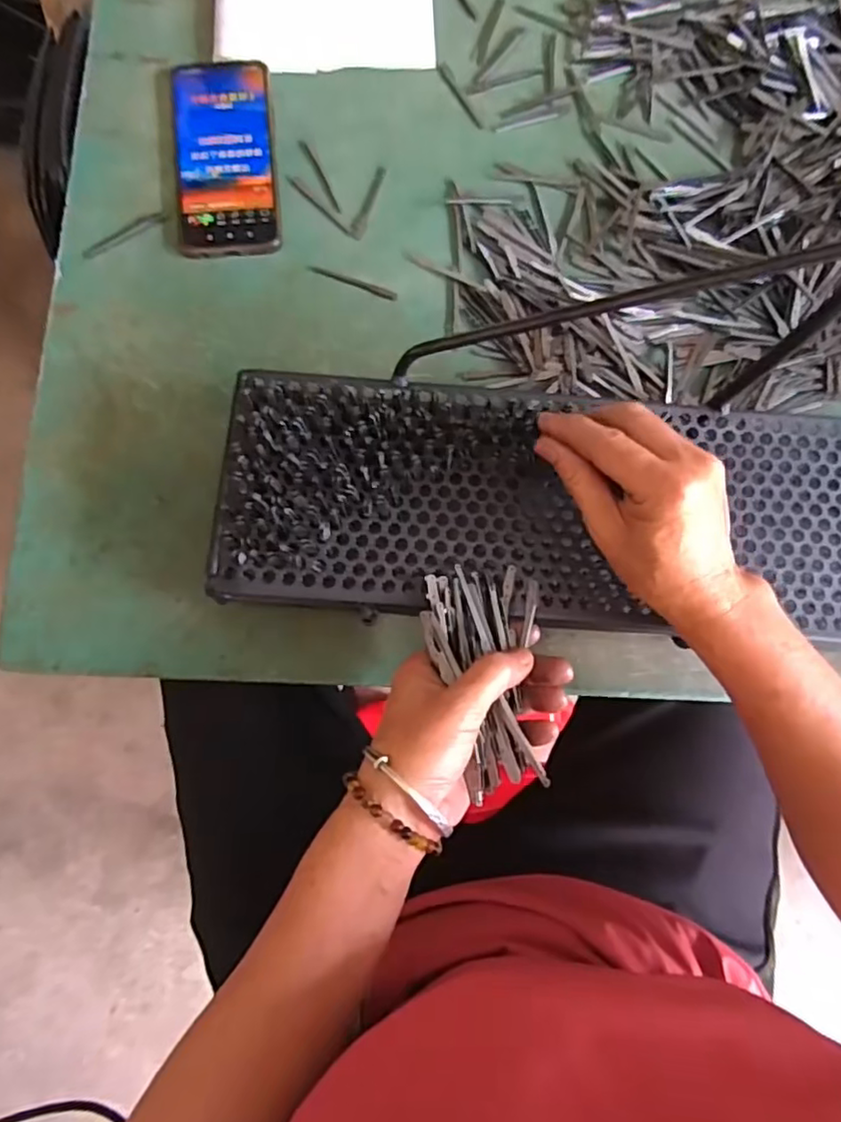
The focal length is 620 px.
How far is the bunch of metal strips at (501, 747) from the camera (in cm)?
34.6
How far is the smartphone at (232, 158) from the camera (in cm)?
48.1
